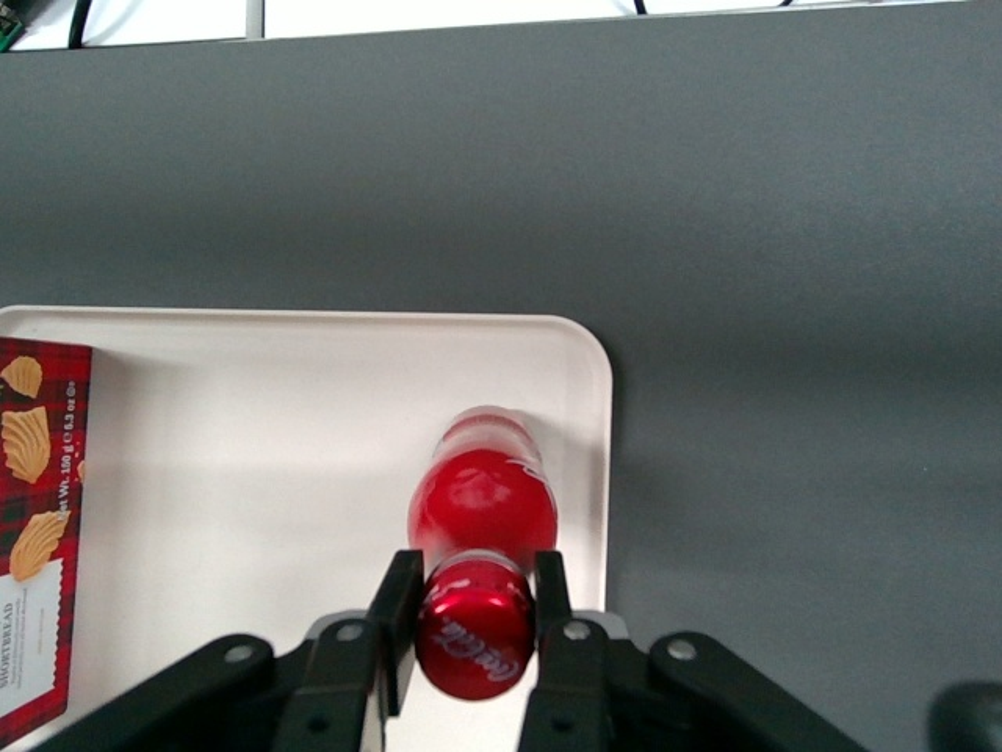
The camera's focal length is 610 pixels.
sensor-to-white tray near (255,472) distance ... 0.342 m
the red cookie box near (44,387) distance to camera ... 0.321 m
